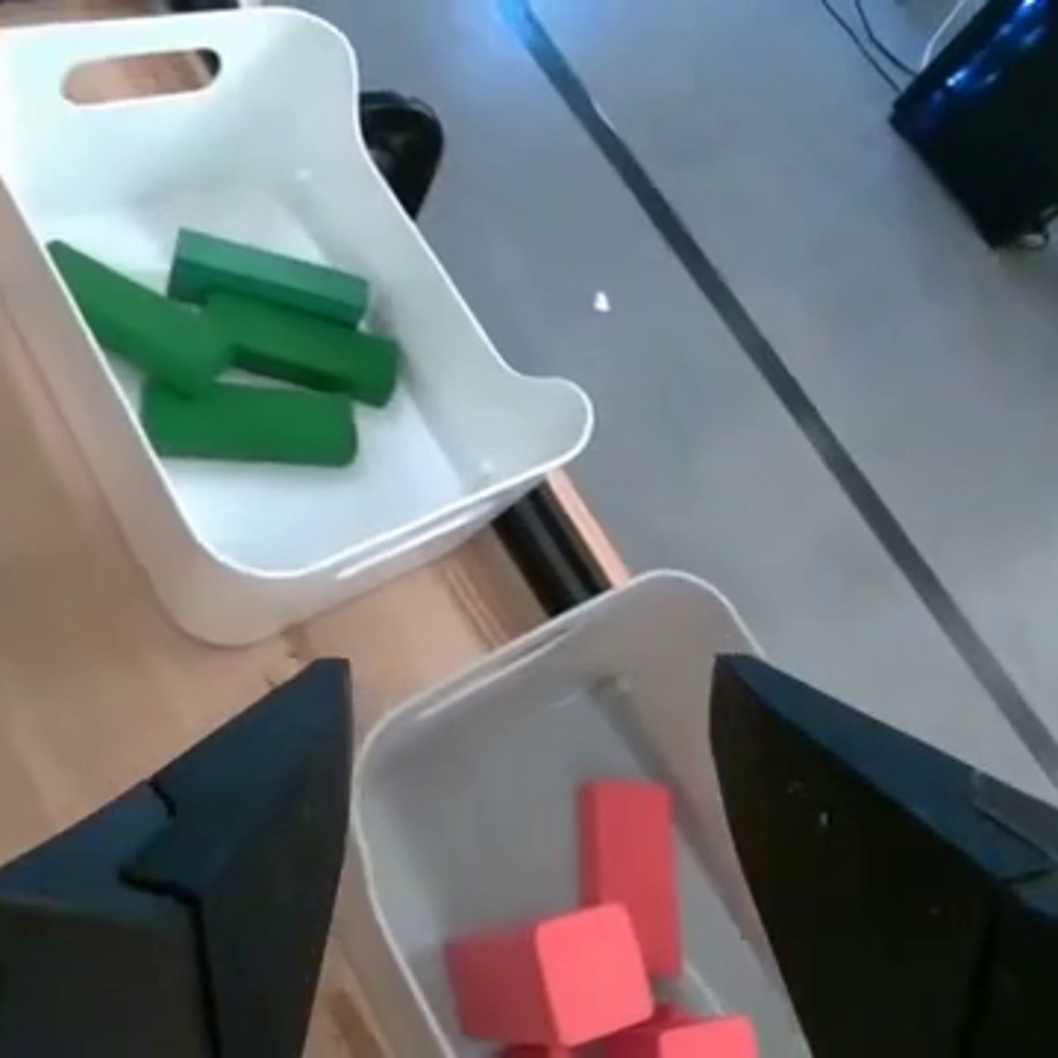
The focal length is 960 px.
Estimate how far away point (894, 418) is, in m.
1.875
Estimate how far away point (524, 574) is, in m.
0.371
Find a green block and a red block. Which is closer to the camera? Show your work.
Green block: pixel (230, 265), depth ≈ 34.4 cm
Red block: pixel (548, 980), depth ≈ 24.2 cm
Compare the depths: 24.2 < 34.4
Answer: red block
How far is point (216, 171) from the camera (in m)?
0.373
